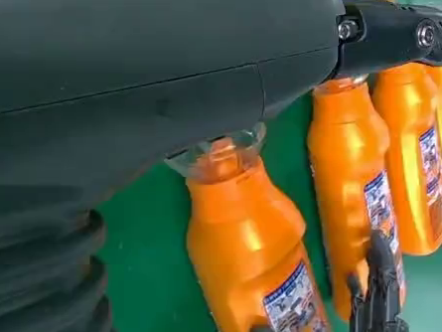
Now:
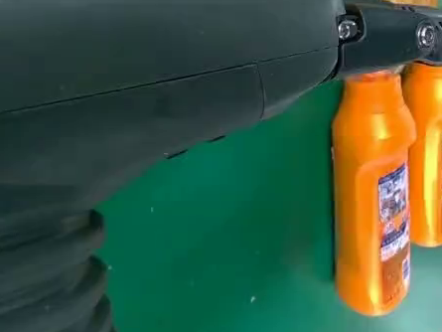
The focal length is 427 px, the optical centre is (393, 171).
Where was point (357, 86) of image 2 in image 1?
[325, 98]
